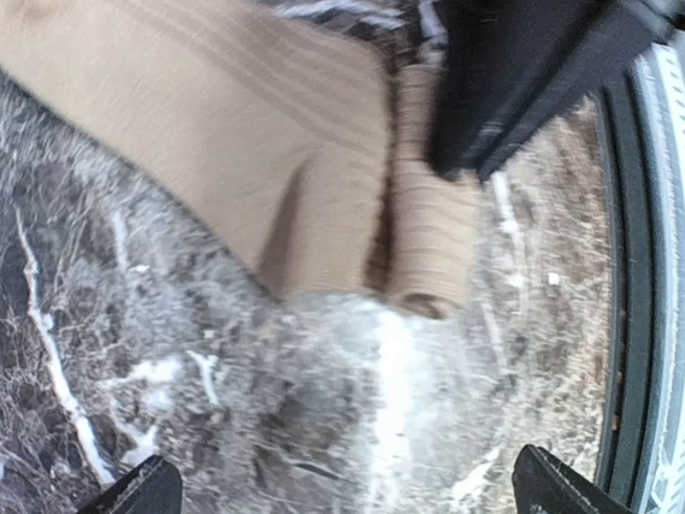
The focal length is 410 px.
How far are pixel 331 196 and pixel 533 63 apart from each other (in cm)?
7.3

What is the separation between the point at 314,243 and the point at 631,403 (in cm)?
19.0

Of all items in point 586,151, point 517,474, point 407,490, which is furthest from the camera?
point 586,151

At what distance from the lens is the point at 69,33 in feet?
0.35

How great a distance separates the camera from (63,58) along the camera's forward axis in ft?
0.35

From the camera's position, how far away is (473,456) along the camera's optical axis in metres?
0.14

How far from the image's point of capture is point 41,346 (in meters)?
0.10

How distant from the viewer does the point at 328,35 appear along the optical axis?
13.6cm

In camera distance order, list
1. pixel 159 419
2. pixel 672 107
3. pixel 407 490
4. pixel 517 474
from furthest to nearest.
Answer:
1. pixel 672 107
2. pixel 407 490
3. pixel 159 419
4. pixel 517 474

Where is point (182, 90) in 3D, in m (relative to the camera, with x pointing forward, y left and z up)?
(0.120, 0.052, 0.054)

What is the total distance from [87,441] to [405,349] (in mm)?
111

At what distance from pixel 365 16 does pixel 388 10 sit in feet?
0.04

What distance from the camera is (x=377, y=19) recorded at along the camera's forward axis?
14.2cm

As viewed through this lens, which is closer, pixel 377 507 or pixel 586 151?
pixel 377 507

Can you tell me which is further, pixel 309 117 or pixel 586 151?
pixel 586 151

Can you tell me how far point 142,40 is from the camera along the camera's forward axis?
0.12 metres

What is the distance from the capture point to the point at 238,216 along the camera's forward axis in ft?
0.41

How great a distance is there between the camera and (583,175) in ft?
0.56

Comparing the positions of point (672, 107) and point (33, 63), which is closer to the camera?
point (33, 63)

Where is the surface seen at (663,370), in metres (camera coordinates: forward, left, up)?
(0.183, -0.186, -0.065)

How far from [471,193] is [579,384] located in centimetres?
11.0

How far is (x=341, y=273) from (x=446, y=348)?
0.159 ft

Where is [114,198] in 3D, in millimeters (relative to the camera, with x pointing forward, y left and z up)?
(113, 70, 18)
